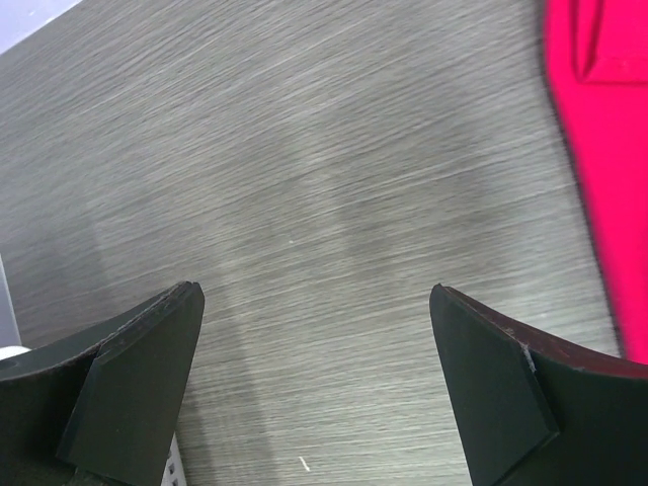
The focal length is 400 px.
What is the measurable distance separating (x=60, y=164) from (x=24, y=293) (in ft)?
0.39

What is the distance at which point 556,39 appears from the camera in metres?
0.19

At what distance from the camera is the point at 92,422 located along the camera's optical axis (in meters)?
0.08

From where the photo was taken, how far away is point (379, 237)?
237 mm

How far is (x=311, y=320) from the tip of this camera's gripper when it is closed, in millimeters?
109

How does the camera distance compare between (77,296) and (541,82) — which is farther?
(77,296)

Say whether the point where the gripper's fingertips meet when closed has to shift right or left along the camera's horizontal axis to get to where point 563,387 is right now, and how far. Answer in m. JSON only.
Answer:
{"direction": "right", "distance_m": 0.045}

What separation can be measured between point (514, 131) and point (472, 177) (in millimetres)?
32

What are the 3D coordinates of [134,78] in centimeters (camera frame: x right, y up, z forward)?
(-14.1, 12.4, 29.2)

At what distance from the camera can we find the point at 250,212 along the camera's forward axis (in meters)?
0.27

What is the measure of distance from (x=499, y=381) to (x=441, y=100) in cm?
17.2

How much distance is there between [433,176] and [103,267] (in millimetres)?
257

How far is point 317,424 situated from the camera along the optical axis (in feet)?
0.84

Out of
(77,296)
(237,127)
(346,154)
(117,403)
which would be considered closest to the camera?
(117,403)

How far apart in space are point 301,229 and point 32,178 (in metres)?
0.25

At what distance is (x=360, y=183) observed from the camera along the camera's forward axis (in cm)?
23.9

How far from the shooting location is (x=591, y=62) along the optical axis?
18.1 cm

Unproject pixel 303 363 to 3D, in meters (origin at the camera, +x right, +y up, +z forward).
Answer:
(-0.014, -0.077, 0.257)

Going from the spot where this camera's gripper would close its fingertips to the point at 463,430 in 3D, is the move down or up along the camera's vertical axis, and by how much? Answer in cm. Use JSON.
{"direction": "down", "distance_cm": 3.7}

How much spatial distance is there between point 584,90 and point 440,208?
0.285 feet

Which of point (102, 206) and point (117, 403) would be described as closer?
point (117, 403)

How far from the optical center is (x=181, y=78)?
0.28 meters

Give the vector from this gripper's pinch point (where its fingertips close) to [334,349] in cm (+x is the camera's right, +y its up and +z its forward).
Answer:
(0.9, -4.7, 10.0)

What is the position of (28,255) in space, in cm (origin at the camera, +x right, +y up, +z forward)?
(-25.5, -0.9, 33.8)

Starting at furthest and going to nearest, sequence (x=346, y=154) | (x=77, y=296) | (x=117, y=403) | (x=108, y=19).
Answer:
(x=77, y=296), (x=108, y=19), (x=346, y=154), (x=117, y=403)

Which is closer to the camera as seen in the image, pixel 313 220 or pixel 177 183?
pixel 313 220

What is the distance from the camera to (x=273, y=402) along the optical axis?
0.873 ft
